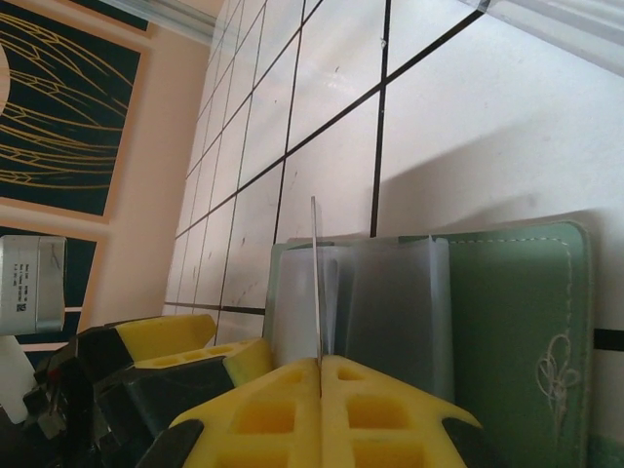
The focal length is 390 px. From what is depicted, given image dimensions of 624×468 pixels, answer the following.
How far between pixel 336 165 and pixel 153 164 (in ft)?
1.86

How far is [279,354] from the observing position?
0.577 ft

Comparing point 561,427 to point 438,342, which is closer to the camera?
point 561,427

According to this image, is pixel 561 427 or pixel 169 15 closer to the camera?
pixel 561 427

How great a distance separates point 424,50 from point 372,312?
100 millimetres

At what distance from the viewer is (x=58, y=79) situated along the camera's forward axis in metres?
0.62

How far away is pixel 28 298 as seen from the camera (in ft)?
0.53

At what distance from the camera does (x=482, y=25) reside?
0.12 meters

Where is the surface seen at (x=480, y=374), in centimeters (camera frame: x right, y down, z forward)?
(4.3, 3.5, 9.7)

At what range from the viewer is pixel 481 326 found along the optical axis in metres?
0.10

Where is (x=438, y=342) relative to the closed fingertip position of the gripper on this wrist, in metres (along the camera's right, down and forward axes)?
(0.032, -0.006, 0.010)

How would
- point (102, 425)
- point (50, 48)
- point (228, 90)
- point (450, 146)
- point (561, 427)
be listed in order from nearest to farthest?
point (561, 427), point (450, 146), point (102, 425), point (228, 90), point (50, 48)

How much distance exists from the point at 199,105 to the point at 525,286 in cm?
71.8

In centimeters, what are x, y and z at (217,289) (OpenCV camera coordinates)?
(-8.1, 4.4, 33.5)

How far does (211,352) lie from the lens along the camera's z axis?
0.17 meters

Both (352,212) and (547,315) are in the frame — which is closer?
(547,315)

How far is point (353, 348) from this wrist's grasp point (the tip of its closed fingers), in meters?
0.04

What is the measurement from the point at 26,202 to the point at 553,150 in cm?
69.6

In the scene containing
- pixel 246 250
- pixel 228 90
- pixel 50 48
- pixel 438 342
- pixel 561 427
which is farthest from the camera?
pixel 50 48

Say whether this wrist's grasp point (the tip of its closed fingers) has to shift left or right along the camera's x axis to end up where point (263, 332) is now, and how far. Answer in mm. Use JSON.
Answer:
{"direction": "left", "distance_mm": 30}

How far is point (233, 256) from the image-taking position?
0.31m

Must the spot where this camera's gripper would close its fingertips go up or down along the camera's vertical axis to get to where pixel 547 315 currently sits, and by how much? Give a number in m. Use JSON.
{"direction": "up", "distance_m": 0.017}

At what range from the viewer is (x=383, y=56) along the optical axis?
169 mm

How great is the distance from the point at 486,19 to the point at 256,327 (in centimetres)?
19.3

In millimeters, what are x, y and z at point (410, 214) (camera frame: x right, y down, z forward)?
(35, -8, 134)

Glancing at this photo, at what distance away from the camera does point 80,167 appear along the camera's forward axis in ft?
2.04

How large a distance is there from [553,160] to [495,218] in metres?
0.02
